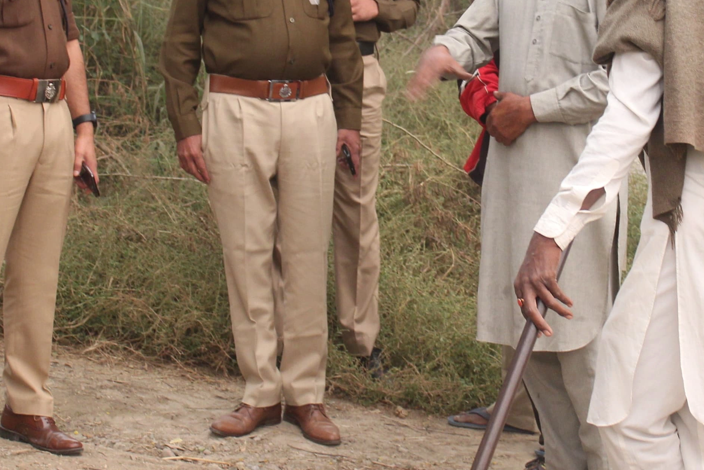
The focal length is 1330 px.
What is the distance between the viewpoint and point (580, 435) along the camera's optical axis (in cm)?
404

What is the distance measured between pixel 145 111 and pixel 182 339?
2.18 meters

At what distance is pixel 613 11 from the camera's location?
315 cm

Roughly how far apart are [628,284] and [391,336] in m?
2.66

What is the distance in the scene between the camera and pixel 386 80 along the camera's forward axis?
7.32 metres

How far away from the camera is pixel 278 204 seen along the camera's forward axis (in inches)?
191

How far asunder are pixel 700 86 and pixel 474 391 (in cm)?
264

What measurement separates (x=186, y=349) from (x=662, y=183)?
319 centimetres

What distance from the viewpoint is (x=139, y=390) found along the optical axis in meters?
5.42

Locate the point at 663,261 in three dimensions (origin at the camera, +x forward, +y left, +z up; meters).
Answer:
(3.15, -0.74, -0.06)

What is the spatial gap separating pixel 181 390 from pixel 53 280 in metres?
1.16

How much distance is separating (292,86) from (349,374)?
1.39 meters

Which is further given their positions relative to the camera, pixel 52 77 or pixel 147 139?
pixel 147 139

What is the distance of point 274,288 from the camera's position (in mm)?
5040

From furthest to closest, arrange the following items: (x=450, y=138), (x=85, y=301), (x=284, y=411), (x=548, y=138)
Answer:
(x=450, y=138)
(x=85, y=301)
(x=284, y=411)
(x=548, y=138)

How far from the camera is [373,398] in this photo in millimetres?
5547

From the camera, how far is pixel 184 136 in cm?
479

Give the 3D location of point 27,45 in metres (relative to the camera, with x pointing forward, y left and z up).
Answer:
(4.14, 1.00, 0.59)

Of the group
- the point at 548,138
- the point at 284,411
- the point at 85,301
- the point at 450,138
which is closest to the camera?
the point at 548,138

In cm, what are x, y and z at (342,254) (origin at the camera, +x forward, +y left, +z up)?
(554, 4, -8)

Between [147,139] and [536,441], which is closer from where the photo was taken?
[536,441]

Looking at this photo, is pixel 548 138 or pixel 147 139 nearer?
pixel 548 138

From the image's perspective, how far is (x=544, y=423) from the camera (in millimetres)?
4057
